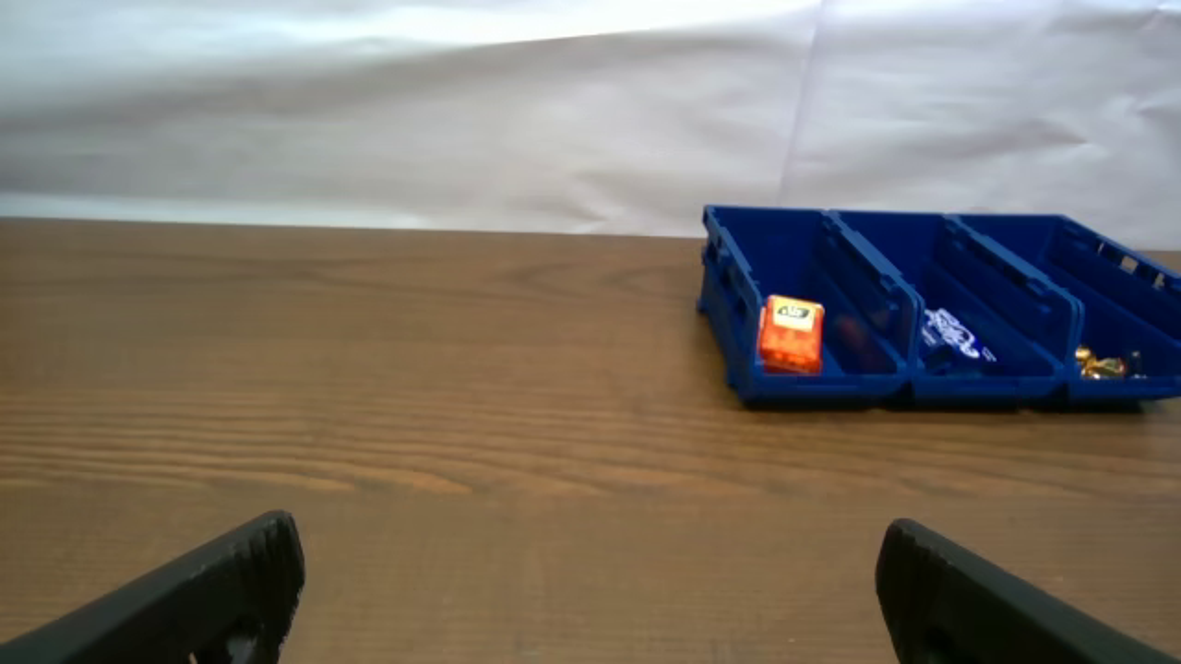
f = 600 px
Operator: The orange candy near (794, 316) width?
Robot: 4.0 centimetres
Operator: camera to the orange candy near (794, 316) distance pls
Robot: 39.7 centimetres
